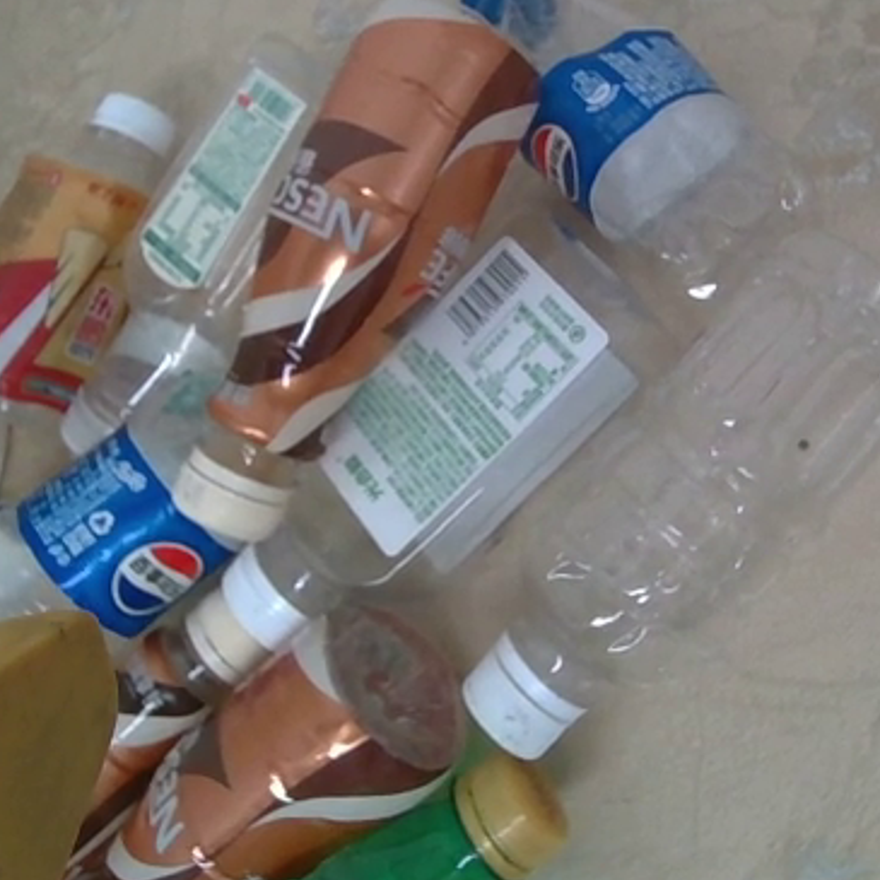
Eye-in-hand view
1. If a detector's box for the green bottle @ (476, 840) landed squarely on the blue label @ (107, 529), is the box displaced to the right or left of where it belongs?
Left
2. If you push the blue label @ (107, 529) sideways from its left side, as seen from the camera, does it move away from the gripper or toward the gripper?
Toward the gripper
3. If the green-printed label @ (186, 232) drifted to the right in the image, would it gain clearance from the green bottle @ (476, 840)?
No
